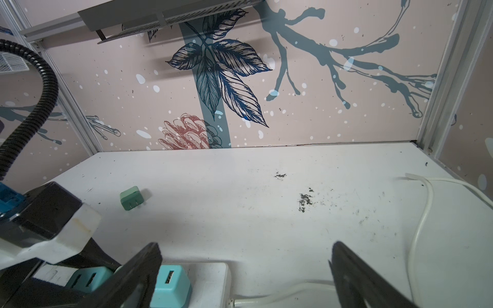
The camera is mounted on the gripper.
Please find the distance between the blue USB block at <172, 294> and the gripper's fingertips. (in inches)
6
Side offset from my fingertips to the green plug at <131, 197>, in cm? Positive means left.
26
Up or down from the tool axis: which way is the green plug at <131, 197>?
down
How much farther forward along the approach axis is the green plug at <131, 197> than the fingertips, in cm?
25
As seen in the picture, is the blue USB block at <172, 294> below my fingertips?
yes
